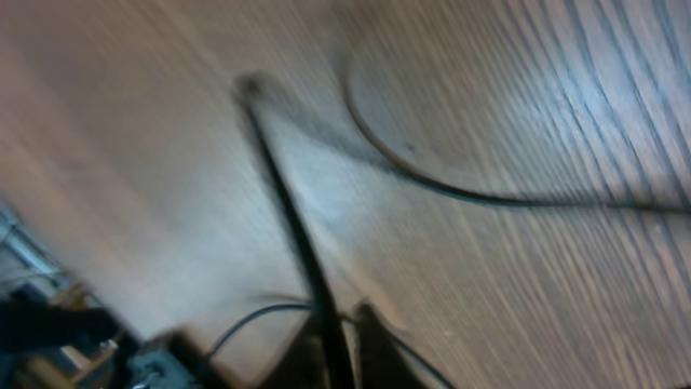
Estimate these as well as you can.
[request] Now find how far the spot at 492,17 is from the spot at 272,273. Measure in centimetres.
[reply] 19.1 cm
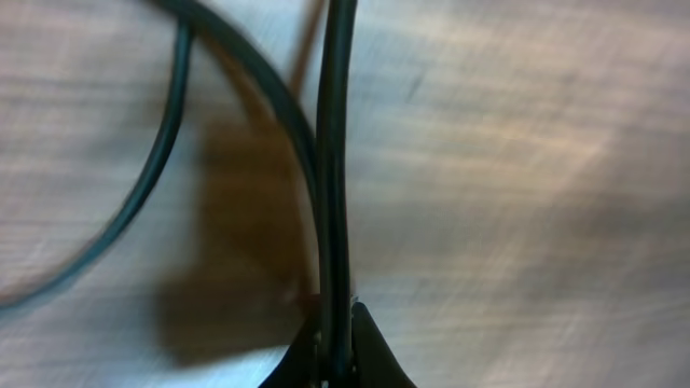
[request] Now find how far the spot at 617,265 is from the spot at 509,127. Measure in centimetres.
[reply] 6.7 cm
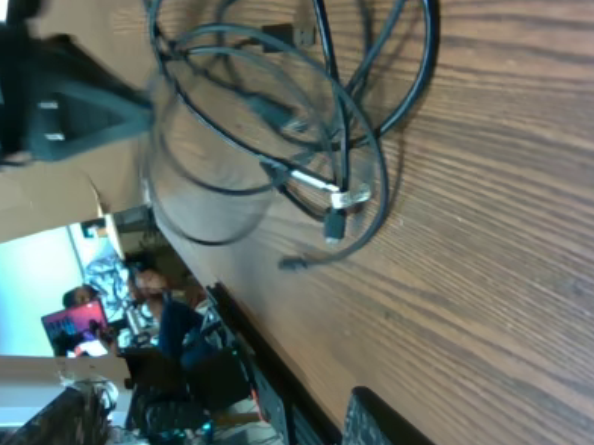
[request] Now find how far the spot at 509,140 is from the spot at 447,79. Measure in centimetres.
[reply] 3.7 cm
